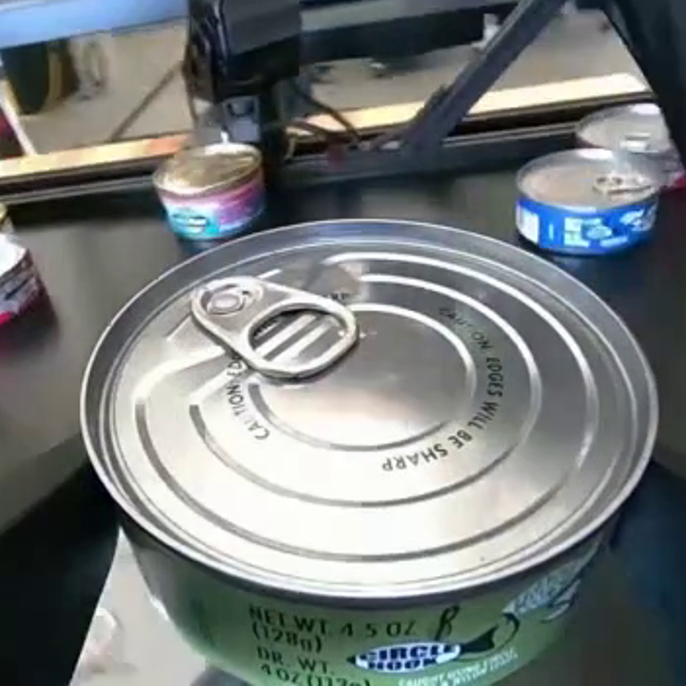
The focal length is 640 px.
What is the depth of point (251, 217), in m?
0.50
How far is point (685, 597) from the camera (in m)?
0.08
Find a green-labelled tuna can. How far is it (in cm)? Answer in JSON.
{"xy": [370, 389], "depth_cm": 9.6}
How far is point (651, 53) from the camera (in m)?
0.14
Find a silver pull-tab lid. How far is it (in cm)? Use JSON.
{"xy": [235, 303], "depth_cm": 11.2}
